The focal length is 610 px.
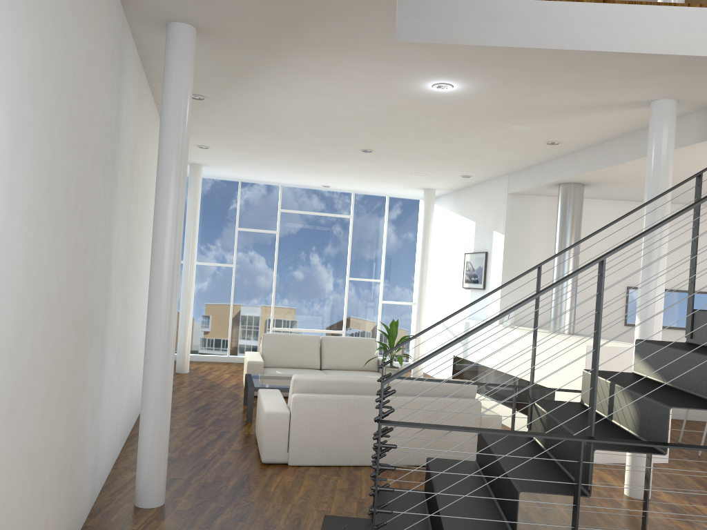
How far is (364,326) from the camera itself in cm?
858

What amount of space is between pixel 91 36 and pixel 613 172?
405 cm

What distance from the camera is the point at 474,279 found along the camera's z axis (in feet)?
22.8

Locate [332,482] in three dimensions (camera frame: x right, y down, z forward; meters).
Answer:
(-0.12, 1.18, 3.60)

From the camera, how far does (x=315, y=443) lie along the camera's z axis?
3867 mm

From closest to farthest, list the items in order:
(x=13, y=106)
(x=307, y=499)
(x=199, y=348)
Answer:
(x=13, y=106), (x=307, y=499), (x=199, y=348)

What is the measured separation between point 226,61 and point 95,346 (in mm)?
1787

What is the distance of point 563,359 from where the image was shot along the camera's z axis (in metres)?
4.63

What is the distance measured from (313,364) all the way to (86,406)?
393 cm

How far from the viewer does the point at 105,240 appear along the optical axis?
285cm

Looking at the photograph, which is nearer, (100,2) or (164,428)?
(100,2)

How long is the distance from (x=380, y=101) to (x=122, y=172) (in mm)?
1765

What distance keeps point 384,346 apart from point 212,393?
179 cm

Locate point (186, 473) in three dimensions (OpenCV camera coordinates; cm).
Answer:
(-98, 112, 358)

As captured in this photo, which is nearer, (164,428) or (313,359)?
(164,428)

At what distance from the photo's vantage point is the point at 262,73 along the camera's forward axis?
12.1ft

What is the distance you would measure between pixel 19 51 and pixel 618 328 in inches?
238

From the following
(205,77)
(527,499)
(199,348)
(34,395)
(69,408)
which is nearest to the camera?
(34,395)

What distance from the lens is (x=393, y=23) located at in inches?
113

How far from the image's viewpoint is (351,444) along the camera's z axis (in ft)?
12.9

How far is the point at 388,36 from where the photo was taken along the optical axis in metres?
3.02

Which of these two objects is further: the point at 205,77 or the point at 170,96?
the point at 205,77

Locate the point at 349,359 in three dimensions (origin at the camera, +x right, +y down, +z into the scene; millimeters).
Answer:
(-48, 845, 6614)
